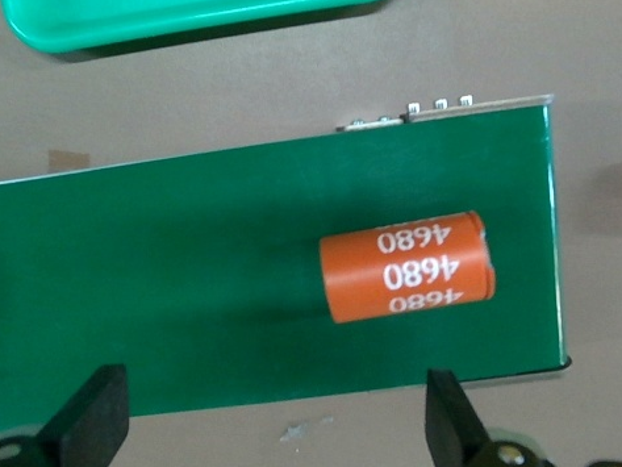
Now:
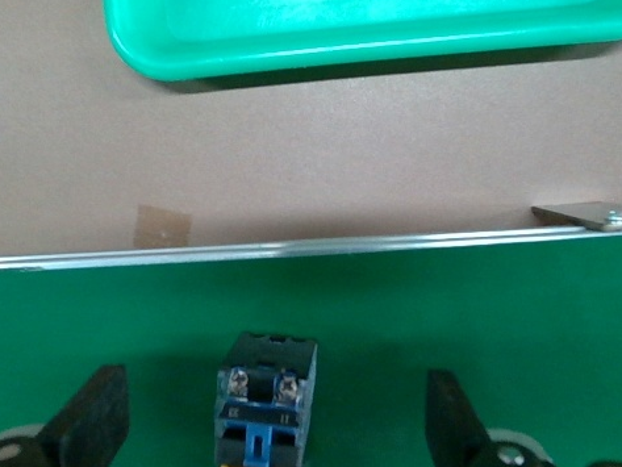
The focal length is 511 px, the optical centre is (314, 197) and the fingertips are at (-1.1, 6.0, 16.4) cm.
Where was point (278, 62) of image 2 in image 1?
[139, 32]
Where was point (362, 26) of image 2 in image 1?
[199, 2]
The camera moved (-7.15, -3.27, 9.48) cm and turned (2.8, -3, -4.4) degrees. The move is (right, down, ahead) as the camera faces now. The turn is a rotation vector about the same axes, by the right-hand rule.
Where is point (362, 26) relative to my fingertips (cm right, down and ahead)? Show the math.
Same point in image 1: (199, 2)
Lens distortion: small
With the camera's turn undone = (199, 2) rotated by (-2.8, 3, 4.4) degrees = (242, 25)
Disparity in x = 242 − 362 = -120 px
Pixels from centre = 242 − 314 = -72 px
Depth = (focal length × move right − pixels from centre × move ahead) ÷ disparity = (511 × (-7.15) − (-72) × 9.48) ÷ (-120) = (-3653.65 − (-682.56)) ÷ (-120) = -2971.09 ÷ (-120) = 24.8 cm
Right of the camera = (x − centre x) × depth ÷ focal length = (362 − 314) × 24.8 ÷ 511 = 2.3 cm
Down from the camera = (y − centre y) × depth ÷ focal length = (26 − 197) × 24.8 ÷ 511 = -8.3 cm
Offset = (right, down, depth) − fingertips = (2.3, -8.3, 24.8) − (-1.1, 6.0, 16.4) = (3.4, -14.3, 8.4) cm
Between the fingers? no
